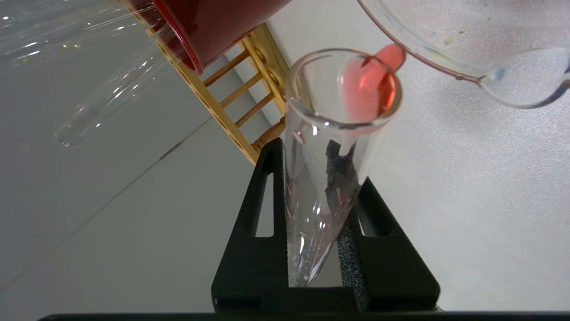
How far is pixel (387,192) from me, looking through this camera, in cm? Maybe 31.1 centimeters.
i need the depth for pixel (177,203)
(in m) Pixel (177,203) sits about 0.549 meters away.
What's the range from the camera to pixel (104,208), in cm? I'd say 48.5 centimeters.
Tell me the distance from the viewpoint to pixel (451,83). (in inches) That's 5.4 inches.
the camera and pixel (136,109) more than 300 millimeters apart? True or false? true
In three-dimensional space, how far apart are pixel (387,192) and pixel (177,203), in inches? 15.7 inches or so.
